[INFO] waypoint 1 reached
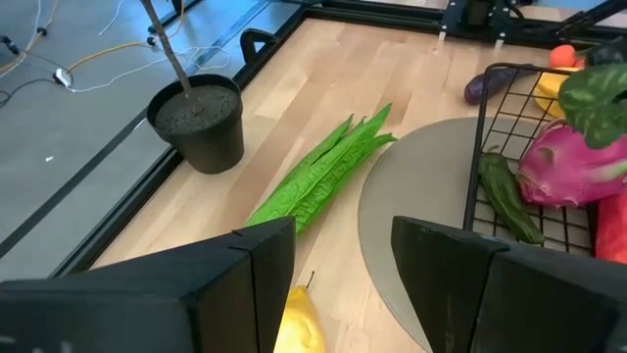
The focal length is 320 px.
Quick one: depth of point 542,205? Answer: About 38.0 cm
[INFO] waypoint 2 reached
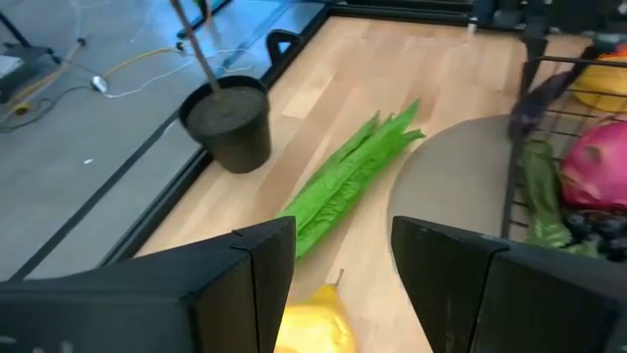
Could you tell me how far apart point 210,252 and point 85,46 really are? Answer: About 373.4 cm
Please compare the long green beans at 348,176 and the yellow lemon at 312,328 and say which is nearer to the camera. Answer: The yellow lemon
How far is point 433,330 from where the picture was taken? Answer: About 8.4 cm
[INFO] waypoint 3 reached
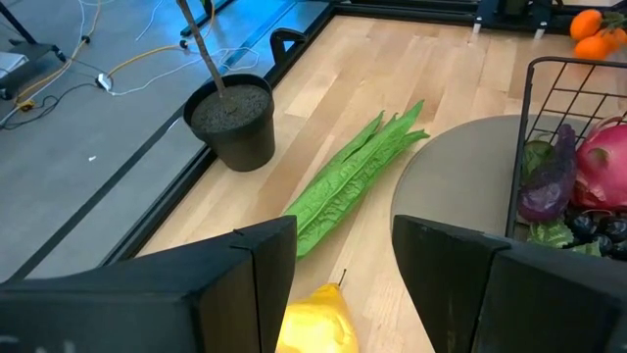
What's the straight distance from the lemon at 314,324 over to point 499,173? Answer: About 35.6 cm
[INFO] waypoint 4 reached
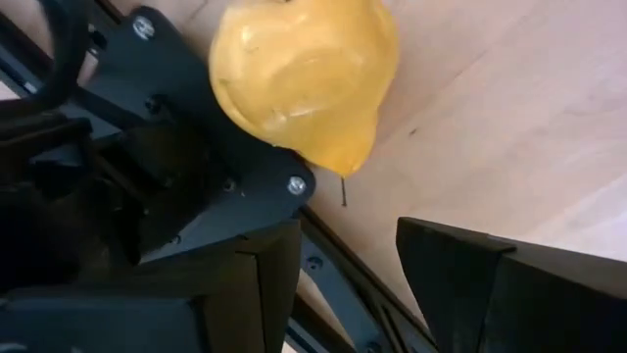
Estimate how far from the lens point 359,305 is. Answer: About 18.7 cm
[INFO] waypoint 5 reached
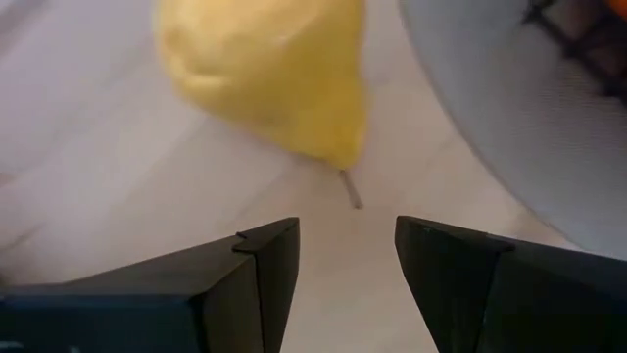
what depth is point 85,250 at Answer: About 15.5 cm
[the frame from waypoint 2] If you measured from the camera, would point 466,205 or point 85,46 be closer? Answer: Point 466,205
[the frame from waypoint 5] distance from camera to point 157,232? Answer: About 15.7 cm
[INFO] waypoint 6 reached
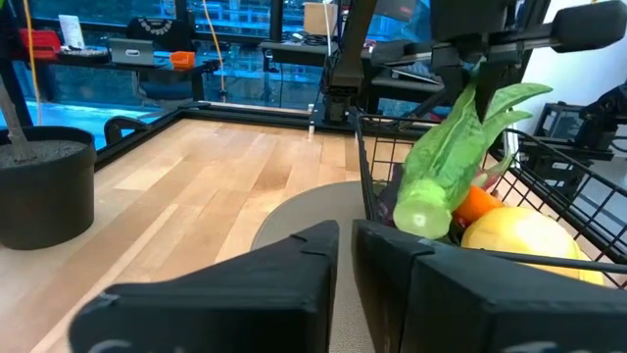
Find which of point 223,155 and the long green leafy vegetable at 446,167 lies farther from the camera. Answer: Point 223,155
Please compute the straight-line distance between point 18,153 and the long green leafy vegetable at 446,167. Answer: About 44.6 cm
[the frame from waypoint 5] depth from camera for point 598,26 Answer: About 16.9 cm
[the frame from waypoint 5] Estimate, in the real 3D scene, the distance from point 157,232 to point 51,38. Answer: About 10.7 cm
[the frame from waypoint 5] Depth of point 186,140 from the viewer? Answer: About 15.8 cm
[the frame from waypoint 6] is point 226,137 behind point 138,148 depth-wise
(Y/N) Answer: Y
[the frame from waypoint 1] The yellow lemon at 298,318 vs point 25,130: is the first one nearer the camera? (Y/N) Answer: Y
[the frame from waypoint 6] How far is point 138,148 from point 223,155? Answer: About 18.0 cm
